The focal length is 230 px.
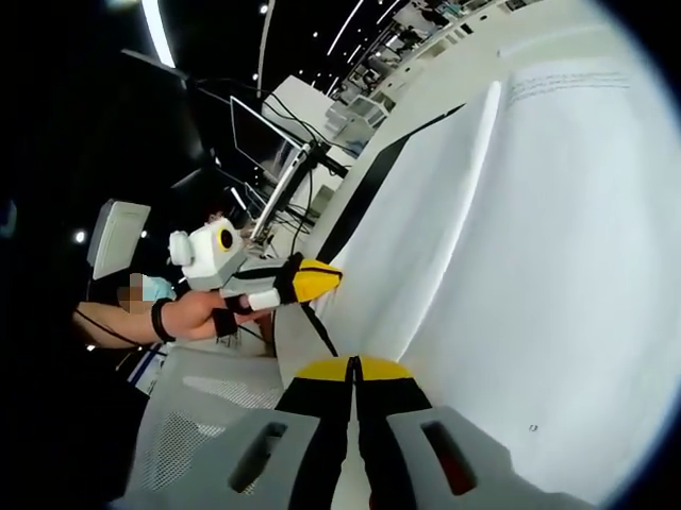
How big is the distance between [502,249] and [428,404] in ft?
0.239

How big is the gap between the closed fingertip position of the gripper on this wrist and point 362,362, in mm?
31

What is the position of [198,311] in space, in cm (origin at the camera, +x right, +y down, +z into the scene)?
(-18.3, 6.3, 22.2)

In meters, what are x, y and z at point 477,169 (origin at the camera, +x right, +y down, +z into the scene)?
(0.086, -0.061, 0.125)

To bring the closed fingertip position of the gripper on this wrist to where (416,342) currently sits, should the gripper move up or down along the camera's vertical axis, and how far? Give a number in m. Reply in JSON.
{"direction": "up", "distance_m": 0.020}

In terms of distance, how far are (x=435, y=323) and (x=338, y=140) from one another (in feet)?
14.351

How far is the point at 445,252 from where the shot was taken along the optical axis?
0.120 m

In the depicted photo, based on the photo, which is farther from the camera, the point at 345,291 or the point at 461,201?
the point at 345,291

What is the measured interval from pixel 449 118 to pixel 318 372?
293 millimetres

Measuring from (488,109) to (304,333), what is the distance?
307mm

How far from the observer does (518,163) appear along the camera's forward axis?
0.092 m

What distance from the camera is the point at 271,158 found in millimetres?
614

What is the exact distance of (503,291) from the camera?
75mm

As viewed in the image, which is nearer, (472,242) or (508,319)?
(508,319)

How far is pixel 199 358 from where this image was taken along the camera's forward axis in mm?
246

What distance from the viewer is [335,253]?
31.0cm

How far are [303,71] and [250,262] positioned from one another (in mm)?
5504

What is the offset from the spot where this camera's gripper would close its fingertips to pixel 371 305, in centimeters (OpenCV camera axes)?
(1.2, -2.9, 3.6)

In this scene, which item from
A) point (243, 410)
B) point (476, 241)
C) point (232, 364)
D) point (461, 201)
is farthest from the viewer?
point (232, 364)

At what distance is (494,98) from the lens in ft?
0.446

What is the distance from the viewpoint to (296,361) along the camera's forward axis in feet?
0.764

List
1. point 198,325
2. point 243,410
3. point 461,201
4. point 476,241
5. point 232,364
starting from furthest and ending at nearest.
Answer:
point 232,364 → point 198,325 → point 243,410 → point 461,201 → point 476,241

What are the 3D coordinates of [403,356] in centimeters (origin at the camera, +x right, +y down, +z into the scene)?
(2.8, 5.0, 10.6)

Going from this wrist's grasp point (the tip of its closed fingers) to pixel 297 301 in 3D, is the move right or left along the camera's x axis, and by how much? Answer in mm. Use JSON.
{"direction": "left", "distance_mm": 59}

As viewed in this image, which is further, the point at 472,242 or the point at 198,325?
the point at 198,325

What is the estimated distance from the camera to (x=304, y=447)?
43mm

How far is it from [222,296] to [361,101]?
3.309 meters
